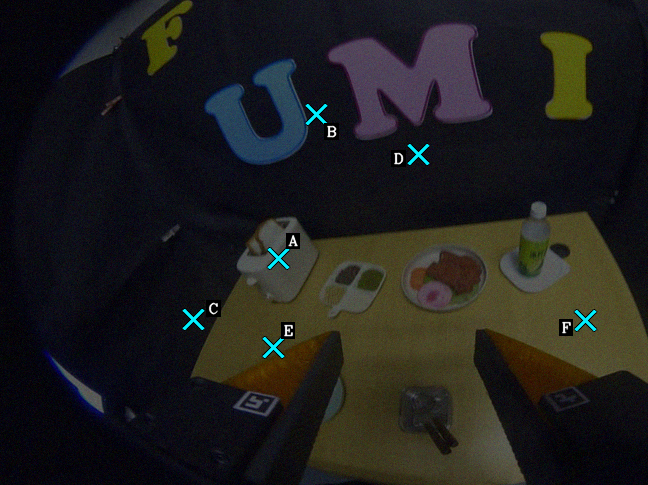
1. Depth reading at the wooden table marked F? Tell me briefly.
Approximately 30.8 cm.
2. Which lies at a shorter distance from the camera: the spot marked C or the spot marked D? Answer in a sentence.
The spot marked D is nearer.
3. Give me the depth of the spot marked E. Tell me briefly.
Around 65.2 cm.
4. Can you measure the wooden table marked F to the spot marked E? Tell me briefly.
Around 71.3 cm.
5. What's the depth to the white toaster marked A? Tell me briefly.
Depth: 71.1 cm.
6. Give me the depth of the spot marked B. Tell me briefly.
Roughly 66.1 cm.
